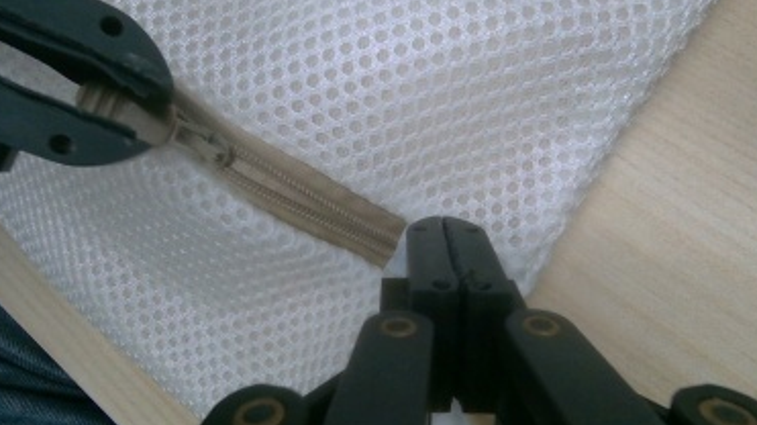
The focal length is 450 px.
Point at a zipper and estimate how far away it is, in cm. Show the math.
Pixel: (282, 186)
Endpoints: (230, 182), (255, 137)
Size in pixels = sqrt((255 - 230)^2 + (182 - 137)^2) = 51 px
True size: about 1.4 cm
Depth = focal length * true size / size in pixels = 450 * 1.4 / 51 = 12.4 cm
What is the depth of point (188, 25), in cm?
13.3
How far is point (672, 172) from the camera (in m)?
0.105
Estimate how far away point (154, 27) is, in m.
0.135
